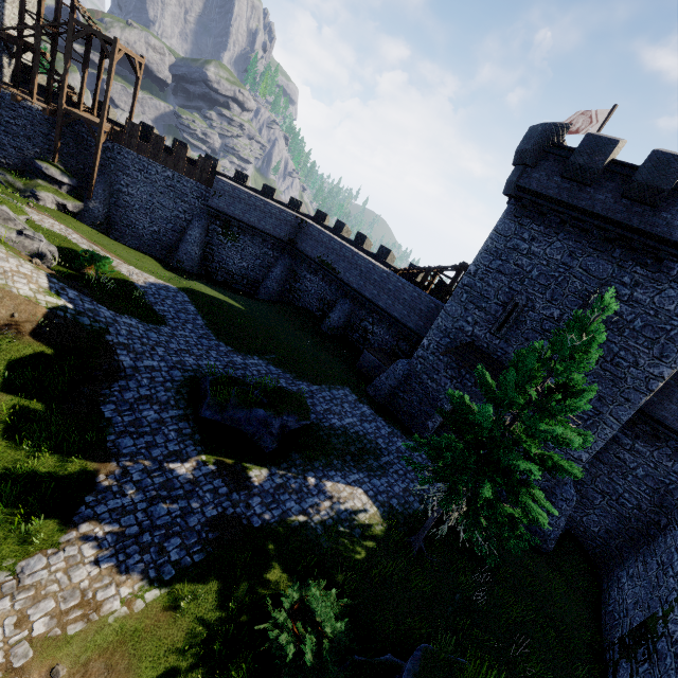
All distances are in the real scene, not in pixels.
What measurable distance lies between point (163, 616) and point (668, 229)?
69.8ft

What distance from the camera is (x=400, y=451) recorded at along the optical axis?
1811cm

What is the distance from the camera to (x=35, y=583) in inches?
294

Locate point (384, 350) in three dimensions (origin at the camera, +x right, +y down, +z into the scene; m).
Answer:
(3.49, 0.86, 26.30)

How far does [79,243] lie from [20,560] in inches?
801

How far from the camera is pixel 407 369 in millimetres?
21156

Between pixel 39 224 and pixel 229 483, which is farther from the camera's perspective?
pixel 39 224

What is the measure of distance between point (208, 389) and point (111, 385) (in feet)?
11.2

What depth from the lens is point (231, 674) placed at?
7.67 meters

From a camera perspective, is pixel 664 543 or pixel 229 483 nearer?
pixel 229 483

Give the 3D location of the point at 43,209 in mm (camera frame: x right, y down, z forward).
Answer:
(-22615, -9947, 25984)

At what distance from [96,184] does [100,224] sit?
3.18 meters

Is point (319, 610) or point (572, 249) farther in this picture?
point (572, 249)

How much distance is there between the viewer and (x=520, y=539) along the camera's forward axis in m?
10.2

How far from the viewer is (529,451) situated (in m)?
10.1

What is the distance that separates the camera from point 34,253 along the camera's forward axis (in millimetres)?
15508

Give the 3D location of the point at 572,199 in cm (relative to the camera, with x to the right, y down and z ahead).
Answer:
(1067, -636, 1548)

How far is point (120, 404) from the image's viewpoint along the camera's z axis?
12.4 metres

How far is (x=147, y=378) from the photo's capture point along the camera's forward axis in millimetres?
13719

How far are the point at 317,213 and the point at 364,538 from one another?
3032 cm

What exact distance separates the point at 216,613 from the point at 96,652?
245 centimetres

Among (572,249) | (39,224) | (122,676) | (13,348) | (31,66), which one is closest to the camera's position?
(122,676)

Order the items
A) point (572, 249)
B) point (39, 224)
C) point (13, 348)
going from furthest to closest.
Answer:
point (39, 224), point (572, 249), point (13, 348)
